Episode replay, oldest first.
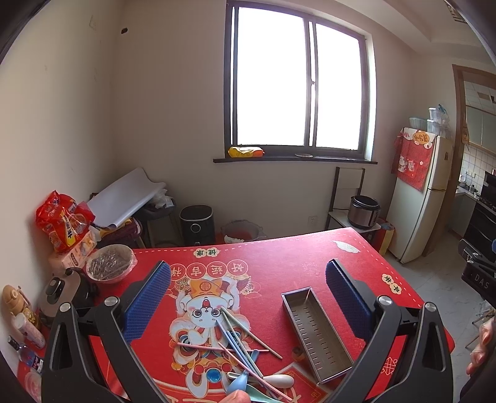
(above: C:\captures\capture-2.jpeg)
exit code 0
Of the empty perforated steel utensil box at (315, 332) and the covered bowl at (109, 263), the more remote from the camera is the covered bowl.
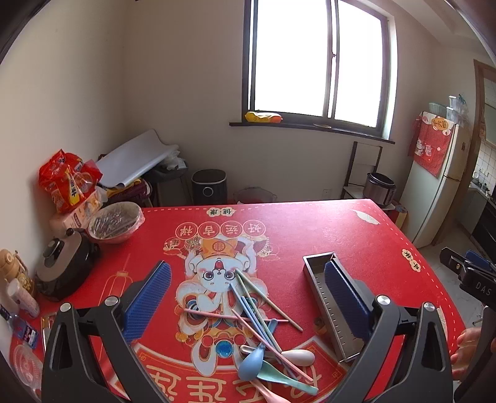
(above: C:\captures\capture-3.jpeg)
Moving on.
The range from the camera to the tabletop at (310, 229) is 60.6 centimetres.
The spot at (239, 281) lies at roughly 43.9 centimetres from the camera.
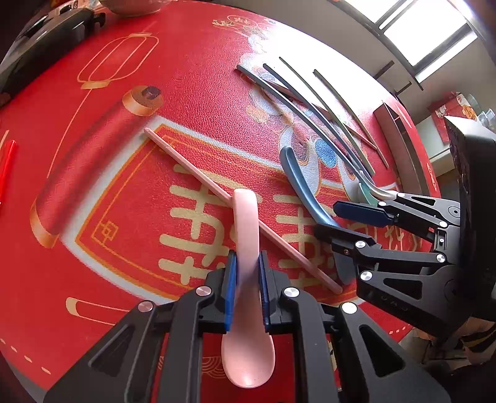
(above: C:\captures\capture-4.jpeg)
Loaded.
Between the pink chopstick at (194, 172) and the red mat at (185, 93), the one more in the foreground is the pink chopstick.
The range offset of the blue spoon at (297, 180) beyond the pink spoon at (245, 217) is 3.8 centimetres.
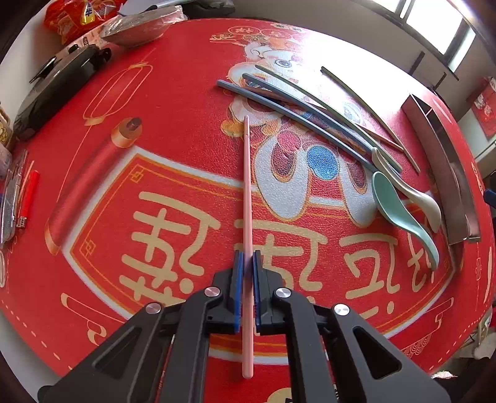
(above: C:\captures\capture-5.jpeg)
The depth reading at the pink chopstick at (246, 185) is 15.0 centimetres.
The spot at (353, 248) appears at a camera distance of 13.9 centimetres.
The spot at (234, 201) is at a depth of 14.6 centimetres.
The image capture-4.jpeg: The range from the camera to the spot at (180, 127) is 14.8 centimetres.
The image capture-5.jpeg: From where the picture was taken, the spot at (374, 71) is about 28.5 centimetres away.
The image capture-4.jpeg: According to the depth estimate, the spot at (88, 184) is 10.7 centimetres from the camera.
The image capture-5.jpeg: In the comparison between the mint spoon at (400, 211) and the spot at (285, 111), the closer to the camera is the mint spoon at (400, 211).
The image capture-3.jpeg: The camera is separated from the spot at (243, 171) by 139.5 centimetres.
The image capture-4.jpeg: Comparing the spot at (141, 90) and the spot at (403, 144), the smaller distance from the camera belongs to the spot at (141, 90).
